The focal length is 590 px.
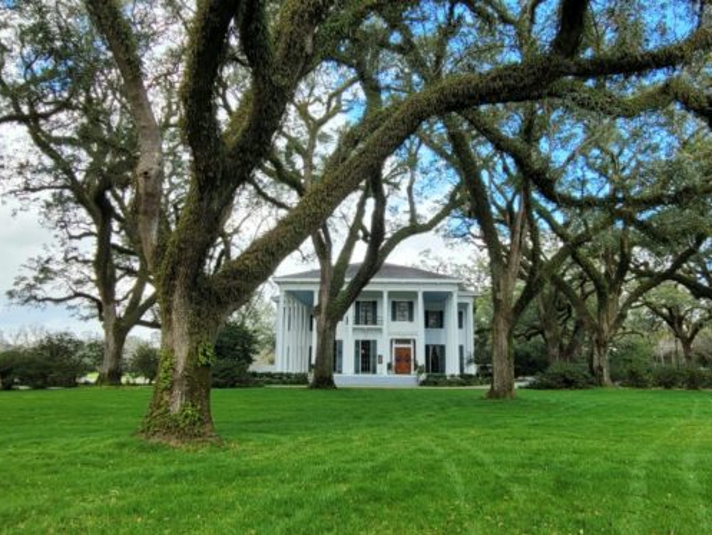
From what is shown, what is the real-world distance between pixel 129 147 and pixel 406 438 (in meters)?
13.5

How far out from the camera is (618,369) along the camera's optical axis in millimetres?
24795

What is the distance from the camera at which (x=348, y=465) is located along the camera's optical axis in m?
5.52

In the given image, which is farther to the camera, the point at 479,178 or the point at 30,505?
the point at 479,178

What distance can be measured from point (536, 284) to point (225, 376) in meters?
12.1

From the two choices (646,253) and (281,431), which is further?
(646,253)

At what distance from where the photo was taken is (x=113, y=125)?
55.8 ft

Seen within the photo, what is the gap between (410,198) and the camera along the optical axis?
20.5 meters

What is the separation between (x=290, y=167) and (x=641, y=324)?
1212 inches

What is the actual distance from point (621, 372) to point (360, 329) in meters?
13.5

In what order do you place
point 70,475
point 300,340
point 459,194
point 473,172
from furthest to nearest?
point 300,340, point 459,194, point 473,172, point 70,475

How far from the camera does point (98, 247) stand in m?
22.5

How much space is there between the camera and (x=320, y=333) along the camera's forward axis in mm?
20593

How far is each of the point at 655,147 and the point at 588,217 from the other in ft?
8.72

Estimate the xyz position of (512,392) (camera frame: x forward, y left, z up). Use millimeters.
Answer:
(15045, -4010, -3194)

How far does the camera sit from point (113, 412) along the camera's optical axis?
1045 centimetres

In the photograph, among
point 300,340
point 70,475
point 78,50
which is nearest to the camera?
point 70,475

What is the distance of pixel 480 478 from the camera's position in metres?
5.01

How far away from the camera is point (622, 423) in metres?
9.12

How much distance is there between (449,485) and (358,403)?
8.37 m

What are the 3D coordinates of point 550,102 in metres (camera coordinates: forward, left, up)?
(11.43, -3.81, 3.21)

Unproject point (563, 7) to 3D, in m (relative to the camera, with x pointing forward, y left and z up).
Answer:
(6.77, -2.41, 3.00)

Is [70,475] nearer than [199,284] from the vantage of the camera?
Yes
